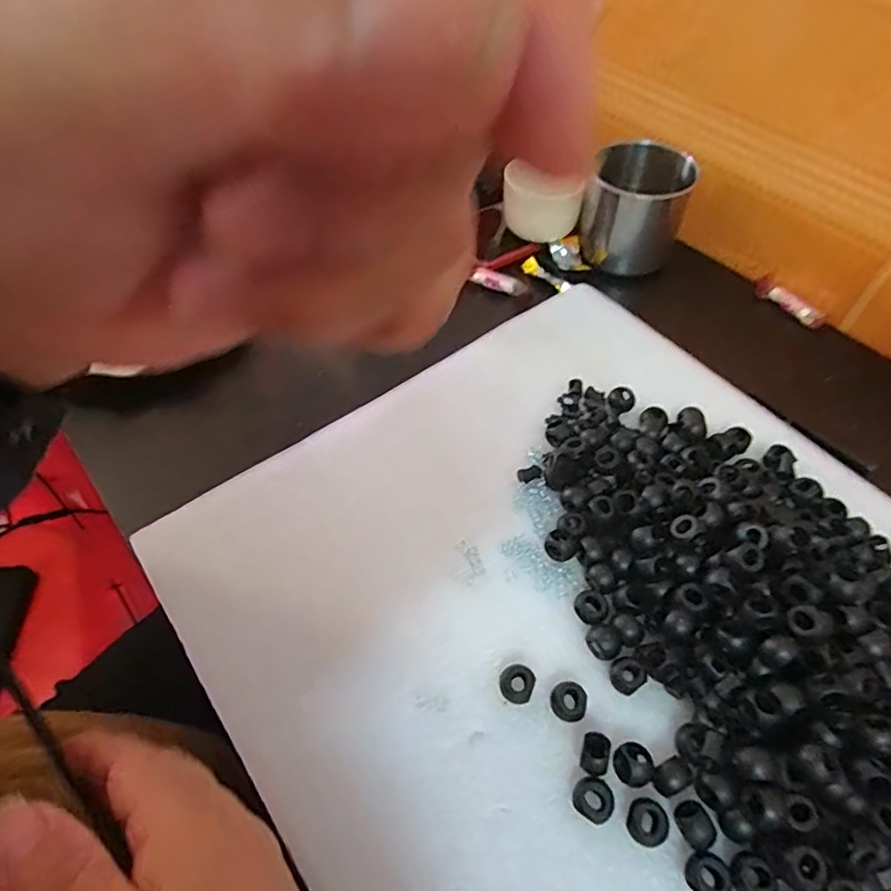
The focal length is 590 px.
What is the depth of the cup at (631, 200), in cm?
48.3
